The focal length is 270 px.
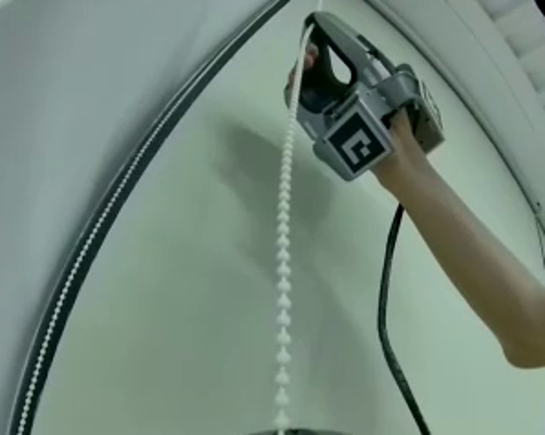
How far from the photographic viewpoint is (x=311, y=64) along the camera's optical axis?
0.304m

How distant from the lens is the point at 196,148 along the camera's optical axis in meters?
0.329

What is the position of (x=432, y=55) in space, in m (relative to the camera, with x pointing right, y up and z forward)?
(0.606, 0.682, 0.993)

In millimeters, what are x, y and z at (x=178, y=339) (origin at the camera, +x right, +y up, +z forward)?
(-89, -107, 230)

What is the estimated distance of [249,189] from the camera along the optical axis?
34.0 cm

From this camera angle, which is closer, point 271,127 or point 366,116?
point 366,116

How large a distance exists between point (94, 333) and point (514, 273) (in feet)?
1.349

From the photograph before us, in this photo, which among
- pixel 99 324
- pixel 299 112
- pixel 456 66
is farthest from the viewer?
pixel 456 66

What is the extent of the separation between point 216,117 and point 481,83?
1.215 m

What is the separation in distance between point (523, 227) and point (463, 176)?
634 millimetres

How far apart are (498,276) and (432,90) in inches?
35.81

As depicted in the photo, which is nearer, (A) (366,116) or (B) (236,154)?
(A) (366,116)

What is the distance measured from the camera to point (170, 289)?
24.8 cm

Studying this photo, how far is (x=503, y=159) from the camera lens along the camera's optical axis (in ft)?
3.777

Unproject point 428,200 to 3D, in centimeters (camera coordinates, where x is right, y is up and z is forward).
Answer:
(15.8, 2.4, 26.5)

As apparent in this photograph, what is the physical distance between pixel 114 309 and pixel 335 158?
0.249 m

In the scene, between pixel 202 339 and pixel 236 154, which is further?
pixel 236 154

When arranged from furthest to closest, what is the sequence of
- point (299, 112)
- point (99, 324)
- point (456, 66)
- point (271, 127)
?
point (456, 66), point (271, 127), point (299, 112), point (99, 324)

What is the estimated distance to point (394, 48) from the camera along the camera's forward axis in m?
0.880

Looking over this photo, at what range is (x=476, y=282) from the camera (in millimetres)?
240

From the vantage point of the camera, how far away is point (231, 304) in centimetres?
26.7

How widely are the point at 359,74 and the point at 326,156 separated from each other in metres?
0.095

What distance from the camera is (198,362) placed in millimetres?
227
